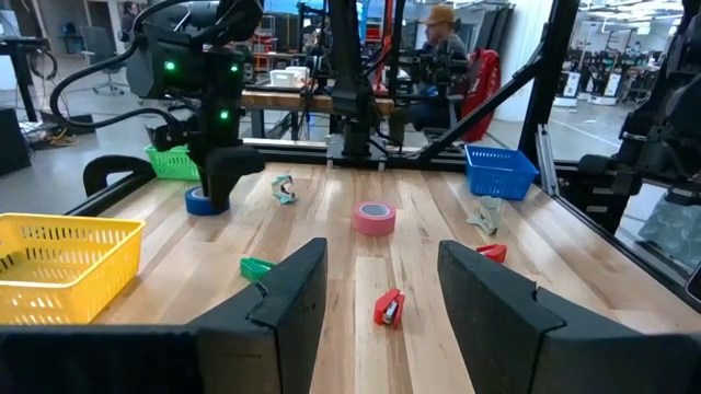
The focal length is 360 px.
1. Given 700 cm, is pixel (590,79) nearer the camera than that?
Yes
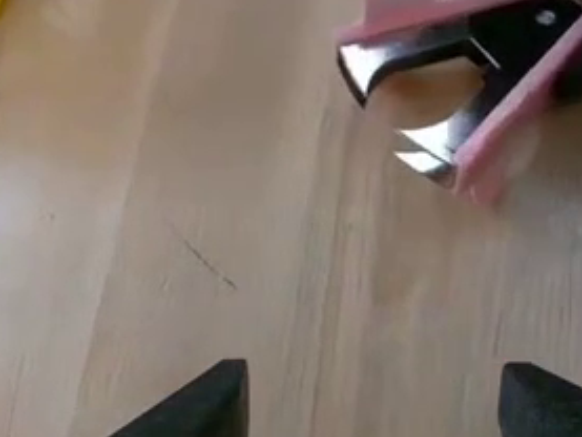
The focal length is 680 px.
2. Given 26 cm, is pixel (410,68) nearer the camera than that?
Yes
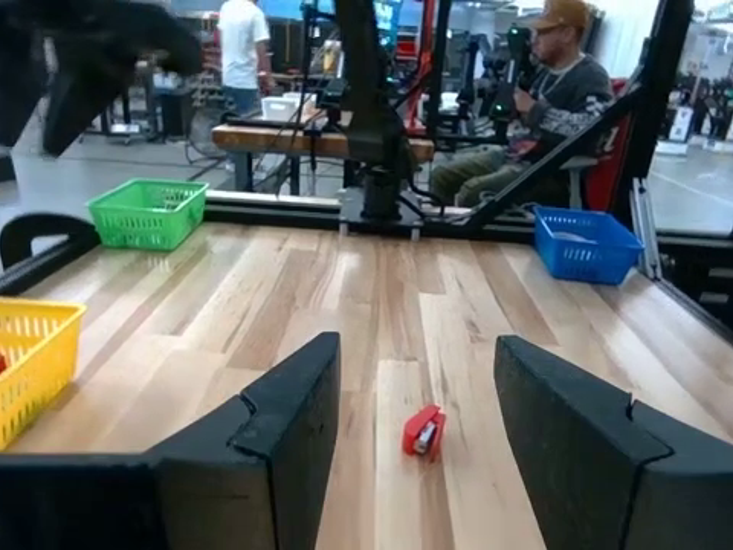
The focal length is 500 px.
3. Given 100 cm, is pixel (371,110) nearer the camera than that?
Yes
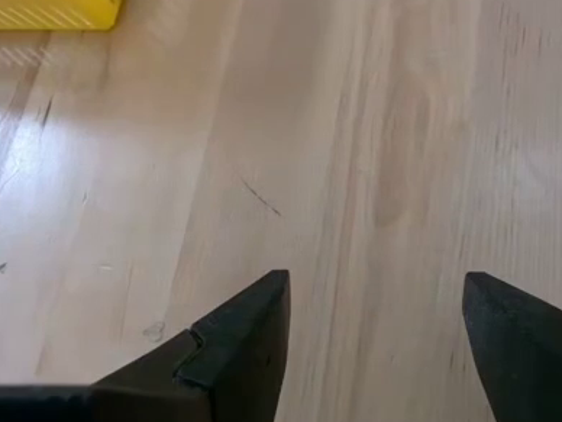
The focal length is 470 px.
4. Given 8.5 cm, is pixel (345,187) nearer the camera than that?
No
